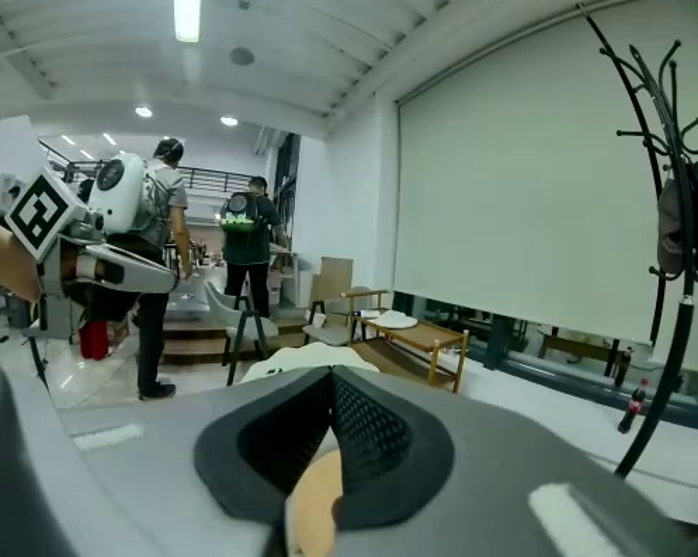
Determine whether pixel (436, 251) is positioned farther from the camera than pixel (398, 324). yes
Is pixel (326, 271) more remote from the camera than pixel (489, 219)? yes
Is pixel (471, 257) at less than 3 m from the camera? yes
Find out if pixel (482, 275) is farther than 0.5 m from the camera yes
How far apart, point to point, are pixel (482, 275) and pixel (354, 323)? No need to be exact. As the crow flies, pixel (482, 275) to pixel (354, 323) is 0.9 m.
